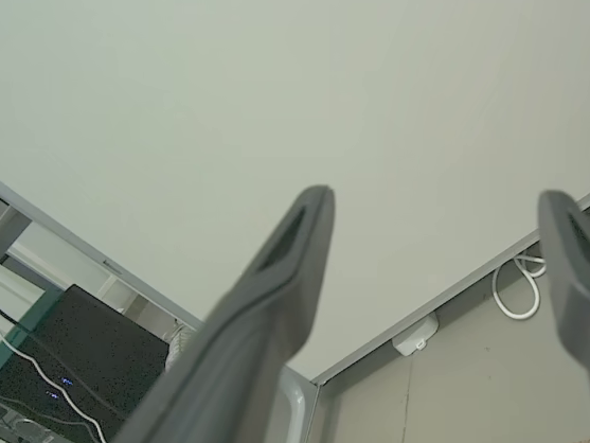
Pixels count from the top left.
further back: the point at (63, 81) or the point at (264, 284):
point at (63, 81)
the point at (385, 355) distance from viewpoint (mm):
1067
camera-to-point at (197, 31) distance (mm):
718
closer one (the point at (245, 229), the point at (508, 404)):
point at (508, 404)
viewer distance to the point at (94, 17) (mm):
741
